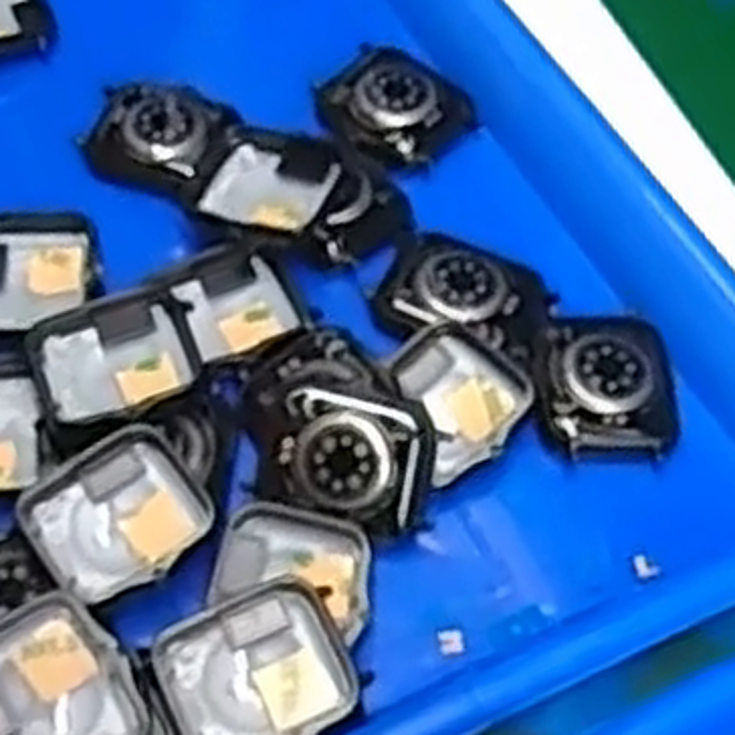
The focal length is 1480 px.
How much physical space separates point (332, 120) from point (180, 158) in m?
0.05

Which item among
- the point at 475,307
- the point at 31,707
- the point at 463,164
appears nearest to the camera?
the point at 31,707

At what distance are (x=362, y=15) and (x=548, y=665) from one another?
0.25 metres

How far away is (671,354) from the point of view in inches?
16.24

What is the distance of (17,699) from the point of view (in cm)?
34.0

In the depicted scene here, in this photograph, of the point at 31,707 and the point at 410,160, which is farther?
the point at 410,160

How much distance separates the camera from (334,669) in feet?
1.14

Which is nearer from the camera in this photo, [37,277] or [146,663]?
[146,663]

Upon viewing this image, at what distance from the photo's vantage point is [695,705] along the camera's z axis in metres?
0.34

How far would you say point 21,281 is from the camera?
0.42 m

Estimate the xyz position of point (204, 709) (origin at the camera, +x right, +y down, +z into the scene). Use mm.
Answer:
(-38, 80, 343)

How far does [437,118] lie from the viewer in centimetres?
44.9

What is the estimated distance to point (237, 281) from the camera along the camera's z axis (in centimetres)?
41.9

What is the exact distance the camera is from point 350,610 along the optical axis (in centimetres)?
35.9

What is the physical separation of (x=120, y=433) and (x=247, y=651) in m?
0.07

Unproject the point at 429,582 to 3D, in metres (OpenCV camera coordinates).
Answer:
(0.015, 0.055, 0.376)

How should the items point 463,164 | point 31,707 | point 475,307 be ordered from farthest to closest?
point 463,164 → point 475,307 → point 31,707

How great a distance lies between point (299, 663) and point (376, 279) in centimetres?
12.4

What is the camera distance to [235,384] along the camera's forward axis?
39.4 centimetres

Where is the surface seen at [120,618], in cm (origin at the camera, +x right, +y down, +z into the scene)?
(-5.9, 6.0, 34.8)

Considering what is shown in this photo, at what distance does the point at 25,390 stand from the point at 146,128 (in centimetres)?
9.6

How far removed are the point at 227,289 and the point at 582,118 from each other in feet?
0.39

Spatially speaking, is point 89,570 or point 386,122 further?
point 386,122
